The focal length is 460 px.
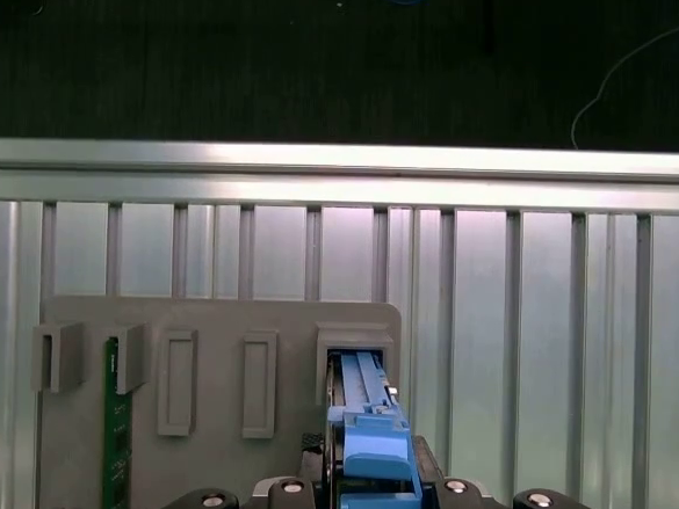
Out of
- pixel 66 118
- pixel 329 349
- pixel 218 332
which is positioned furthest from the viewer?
pixel 66 118

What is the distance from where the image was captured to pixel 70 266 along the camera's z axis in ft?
0.883

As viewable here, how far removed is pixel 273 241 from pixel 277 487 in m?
0.179

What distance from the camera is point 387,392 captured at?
0.168 metres

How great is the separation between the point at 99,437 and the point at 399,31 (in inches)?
42.59

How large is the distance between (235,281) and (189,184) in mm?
63

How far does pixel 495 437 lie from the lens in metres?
0.275

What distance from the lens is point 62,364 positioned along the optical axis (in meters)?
0.243

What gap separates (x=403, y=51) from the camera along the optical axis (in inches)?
42.91

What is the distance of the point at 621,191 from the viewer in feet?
0.902

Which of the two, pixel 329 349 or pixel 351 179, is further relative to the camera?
pixel 351 179

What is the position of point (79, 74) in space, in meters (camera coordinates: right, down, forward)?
(-0.624, -0.432, 1.086)

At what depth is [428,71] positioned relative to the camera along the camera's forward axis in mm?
1092

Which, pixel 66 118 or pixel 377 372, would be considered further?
pixel 66 118

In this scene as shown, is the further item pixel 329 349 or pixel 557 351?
pixel 557 351

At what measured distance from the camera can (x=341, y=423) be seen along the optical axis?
133mm

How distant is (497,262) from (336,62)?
0.942m

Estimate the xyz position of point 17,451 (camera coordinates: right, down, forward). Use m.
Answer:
(-0.192, 0.118, 0.270)

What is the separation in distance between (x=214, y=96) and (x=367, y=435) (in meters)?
1.097

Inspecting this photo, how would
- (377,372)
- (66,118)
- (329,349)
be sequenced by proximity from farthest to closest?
(66,118) > (329,349) > (377,372)

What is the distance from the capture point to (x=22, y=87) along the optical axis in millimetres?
1087

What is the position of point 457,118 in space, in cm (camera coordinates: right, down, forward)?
(28.3, -32.5, 109.5)

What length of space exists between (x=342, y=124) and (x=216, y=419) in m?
0.925
